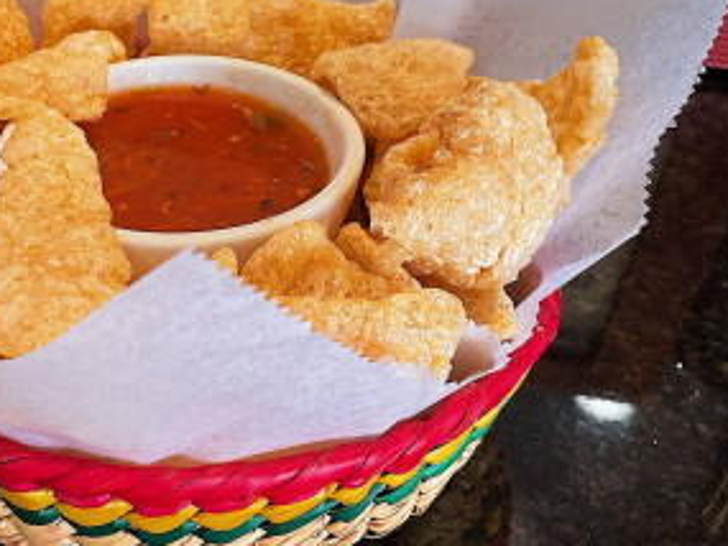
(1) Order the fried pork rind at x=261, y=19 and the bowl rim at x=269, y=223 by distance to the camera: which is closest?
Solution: bowl rim
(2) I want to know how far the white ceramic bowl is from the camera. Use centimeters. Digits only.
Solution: 44.5
